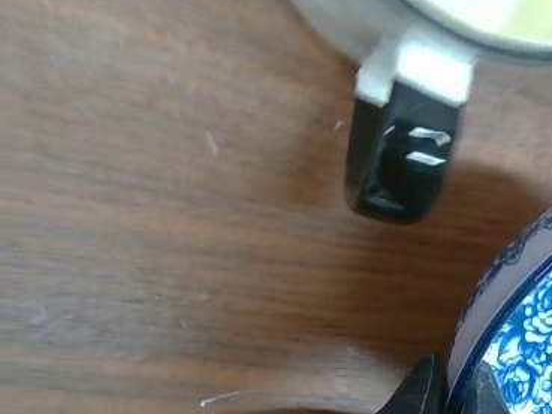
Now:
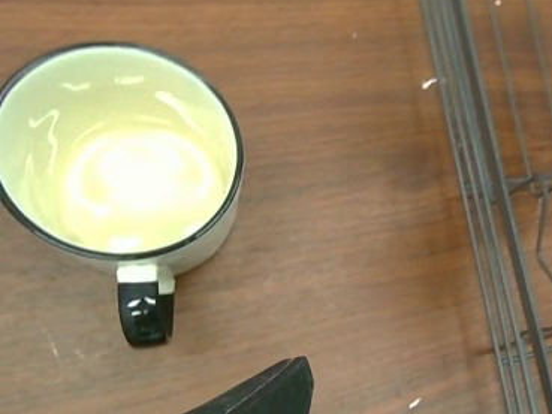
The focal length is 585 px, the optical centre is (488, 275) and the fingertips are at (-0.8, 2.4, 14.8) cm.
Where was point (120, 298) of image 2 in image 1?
[388, 103]
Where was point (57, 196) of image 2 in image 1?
out of view
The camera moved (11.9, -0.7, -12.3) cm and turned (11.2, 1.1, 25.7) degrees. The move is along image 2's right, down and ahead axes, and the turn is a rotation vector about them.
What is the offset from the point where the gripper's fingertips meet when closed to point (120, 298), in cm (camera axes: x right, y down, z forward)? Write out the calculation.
Same point in image 1: (388, 103)
Lens distortion: small
With the camera's turn undone = (388, 103) rotated by (-11.2, -1.1, -25.7) degrees = (341, 278)
Parallax in x = 341 − 120 = 221 px
Pixels from centre = 341 − 488 = -147 px
Depth = (focal length × move right − pixels from centre × move ahead) ÷ parallax = (585 × 11.9 − (-147) × (-12.3)) ÷ 221 = (6961.5 − 1808.1) ÷ 221 = 5153.4 ÷ 221 = 23.3 cm
Right of the camera = (x − centre x) × depth ÷ focal length = (120 − 488) × 23.3 ÷ 585 = -14.7 cm
Down from the camera = (y − centre y) × depth ÷ focal length = (298 − 275) × 23.3 ÷ 585 = 0.9 cm
From the fingertips = (right, down, depth) − fingertips = (-14.7, 0.9, 23.3) − (-0.8, 2.4, 14.8) = (-13.9, -1.5, 8.5) cm
Is that point where the fingertips would close? no
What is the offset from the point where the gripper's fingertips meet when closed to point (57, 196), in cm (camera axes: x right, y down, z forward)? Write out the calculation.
Same point in image 1: out of view, so can't triangulate
Estimated depth ≈ 22.6 cm
Right of the camera ≈ -16.9 cm
Down from the camera ≈ -3.1 cm
From the fingertips = (right, down, depth) − fingertips = (-16.9, -3.1, 22.6) − (-0.8, 2.4, 14.8) = (-16.1, -5.5, 7.8) cm
Is that point where the fingertips would close? no
